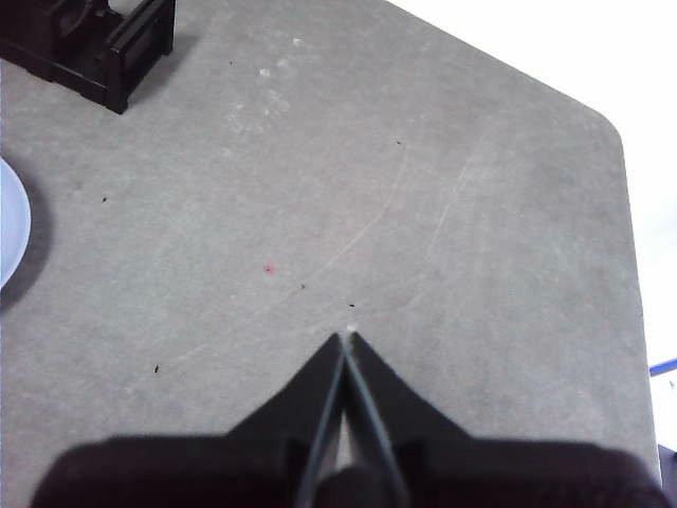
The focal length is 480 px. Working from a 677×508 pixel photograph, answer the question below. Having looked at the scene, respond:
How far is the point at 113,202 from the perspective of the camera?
42.9 centimetres

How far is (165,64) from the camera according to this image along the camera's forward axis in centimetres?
52.4

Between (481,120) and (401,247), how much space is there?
279 mm

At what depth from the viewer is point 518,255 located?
0.584 m

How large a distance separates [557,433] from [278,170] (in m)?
0.395

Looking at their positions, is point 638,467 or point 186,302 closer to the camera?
point 638,467

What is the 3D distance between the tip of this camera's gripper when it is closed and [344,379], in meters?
0.025

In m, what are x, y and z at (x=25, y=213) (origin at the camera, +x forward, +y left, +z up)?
(0.370, 0.248, 0.030)

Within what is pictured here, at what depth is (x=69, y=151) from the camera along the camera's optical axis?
436mm

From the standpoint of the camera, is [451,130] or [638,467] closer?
[638,467]

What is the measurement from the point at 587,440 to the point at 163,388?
41.5 centimetres

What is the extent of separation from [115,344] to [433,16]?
0.658 meters

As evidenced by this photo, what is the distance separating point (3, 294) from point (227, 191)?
8.05 inches

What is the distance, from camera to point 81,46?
0.482 metres

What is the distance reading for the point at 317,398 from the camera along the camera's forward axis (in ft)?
0.298

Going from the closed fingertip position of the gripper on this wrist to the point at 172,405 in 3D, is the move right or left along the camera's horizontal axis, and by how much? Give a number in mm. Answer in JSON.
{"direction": "left", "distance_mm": 134}

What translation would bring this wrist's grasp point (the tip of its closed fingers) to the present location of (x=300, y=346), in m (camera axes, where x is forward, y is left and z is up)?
(0.296, 0.041, -0.059)

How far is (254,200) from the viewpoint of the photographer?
48.4cm

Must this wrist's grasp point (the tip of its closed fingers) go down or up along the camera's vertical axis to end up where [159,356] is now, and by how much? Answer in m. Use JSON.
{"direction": "down", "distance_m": 0.057}

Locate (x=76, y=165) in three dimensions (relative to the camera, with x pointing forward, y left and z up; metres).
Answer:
(0.433, 0.244, 0.078)

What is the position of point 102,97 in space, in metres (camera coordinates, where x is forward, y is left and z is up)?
(0.463, 0.236, 0.149)

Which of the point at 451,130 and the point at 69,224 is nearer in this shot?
the point at 69,224

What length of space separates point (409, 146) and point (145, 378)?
405mm

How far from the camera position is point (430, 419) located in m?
0.085

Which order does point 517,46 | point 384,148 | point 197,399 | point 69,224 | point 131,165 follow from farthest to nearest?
point 517,46
point 384,148
point 131,165
point 69,224
point 197,399

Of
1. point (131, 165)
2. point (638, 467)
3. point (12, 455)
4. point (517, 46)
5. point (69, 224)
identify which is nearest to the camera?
point (638, 467)

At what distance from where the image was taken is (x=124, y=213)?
427mm
